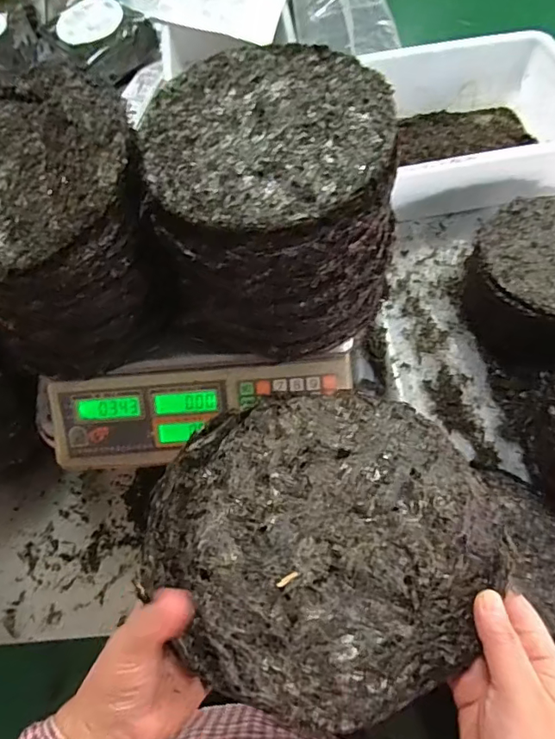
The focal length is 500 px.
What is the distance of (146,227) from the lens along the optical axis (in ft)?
1.415

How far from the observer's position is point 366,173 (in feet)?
1.204

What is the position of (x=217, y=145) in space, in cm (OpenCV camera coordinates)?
(-4.8, -17.8, 39.9)

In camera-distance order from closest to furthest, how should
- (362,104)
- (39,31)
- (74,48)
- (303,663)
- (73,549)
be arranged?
(303,663), (362,104), (73,549), (74,48), (39,31)

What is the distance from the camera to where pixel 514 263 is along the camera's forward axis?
0.575m

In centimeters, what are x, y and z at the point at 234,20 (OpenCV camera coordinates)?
(-9.3, -76.5, 110.0)

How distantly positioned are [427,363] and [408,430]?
29.0 cm

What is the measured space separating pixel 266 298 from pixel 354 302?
77mm

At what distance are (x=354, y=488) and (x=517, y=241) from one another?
419 mm

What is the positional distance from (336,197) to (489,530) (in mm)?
251

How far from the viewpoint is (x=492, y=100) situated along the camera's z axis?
843 millimetres

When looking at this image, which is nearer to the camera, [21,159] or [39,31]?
[21,159]

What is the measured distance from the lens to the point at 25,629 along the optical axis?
25.13 inches

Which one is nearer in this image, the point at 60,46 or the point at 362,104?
the point at 362,104

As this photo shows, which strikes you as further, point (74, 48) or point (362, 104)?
point (74, 48)

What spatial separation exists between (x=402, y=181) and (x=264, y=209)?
14.52 inches

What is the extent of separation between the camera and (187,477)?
1.096 feet

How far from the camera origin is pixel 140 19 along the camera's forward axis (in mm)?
1168

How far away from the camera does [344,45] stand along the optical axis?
0.966 metres

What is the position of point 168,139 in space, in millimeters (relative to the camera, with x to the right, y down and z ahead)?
(-88, -187, 407)

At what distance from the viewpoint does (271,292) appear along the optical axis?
41.1cm

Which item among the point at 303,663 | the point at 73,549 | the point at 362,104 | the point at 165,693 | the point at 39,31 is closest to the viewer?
the point at 303,663

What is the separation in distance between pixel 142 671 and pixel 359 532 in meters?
0.153
